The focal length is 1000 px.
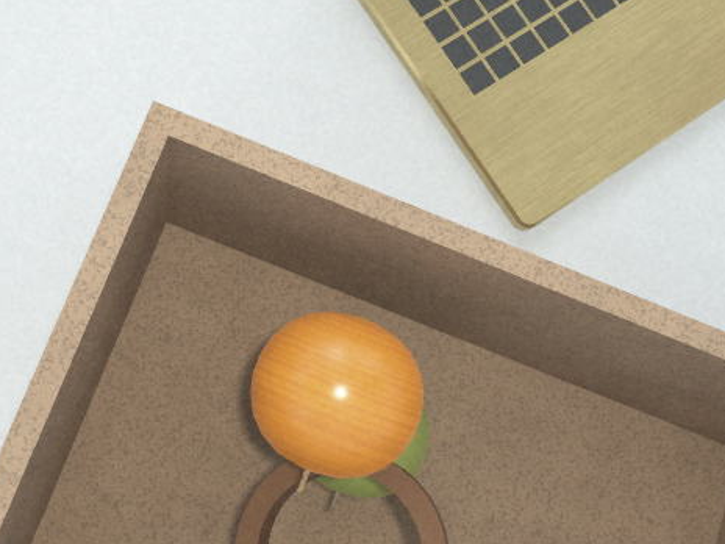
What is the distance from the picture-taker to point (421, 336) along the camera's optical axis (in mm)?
579

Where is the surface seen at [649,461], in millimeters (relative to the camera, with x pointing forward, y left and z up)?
(593, -164, -108)

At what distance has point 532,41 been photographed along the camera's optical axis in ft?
2.008

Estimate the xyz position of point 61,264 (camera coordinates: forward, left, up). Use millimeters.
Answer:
(548, 167, 4)

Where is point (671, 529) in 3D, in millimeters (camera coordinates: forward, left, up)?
(589, -174, -145)

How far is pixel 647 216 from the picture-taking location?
2.041 ft

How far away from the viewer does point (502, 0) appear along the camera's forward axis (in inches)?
24.13

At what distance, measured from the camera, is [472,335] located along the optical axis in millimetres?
560

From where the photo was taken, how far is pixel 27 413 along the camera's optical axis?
0.371 metres

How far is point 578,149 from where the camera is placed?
607 millimetres

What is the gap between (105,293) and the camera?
40.0cm

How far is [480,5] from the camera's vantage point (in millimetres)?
611
